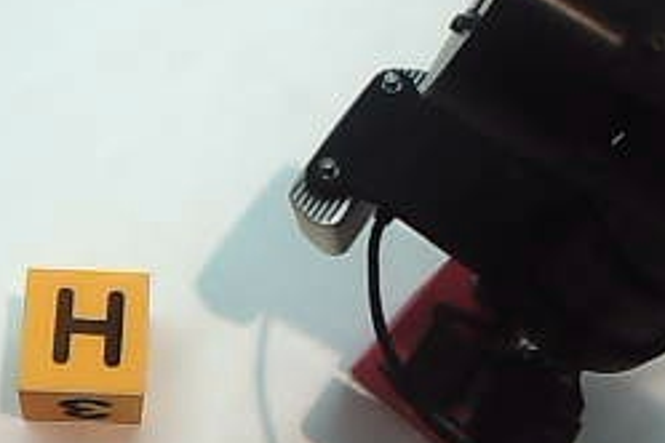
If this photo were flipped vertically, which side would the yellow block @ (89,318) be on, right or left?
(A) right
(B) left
(B) left
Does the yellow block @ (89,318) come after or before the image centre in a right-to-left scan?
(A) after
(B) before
(A) after
